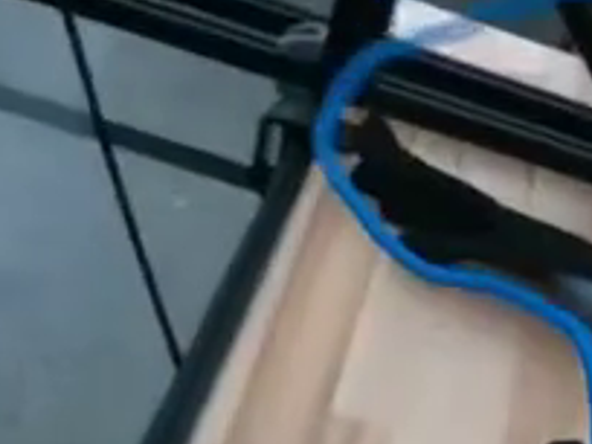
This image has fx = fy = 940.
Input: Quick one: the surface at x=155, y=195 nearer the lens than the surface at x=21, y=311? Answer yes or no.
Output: No.
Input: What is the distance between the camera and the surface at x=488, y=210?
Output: 54 centimeters.
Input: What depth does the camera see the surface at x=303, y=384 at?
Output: 46 centimeters.
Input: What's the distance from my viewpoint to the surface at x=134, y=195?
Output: 171 centimeters.
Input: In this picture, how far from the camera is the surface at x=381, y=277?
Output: 53 centimeters.
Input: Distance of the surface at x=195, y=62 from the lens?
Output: 204 centimeters.
